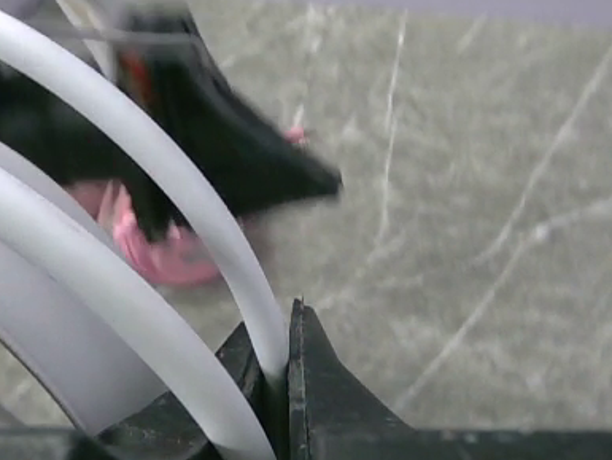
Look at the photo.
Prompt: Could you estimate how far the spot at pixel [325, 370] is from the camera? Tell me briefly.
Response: The depth is 10.1 cm.

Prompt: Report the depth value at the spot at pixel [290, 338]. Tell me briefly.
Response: The depth is 12.0 cm.

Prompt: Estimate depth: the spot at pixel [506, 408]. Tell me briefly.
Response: 48.7 cm from the camera.

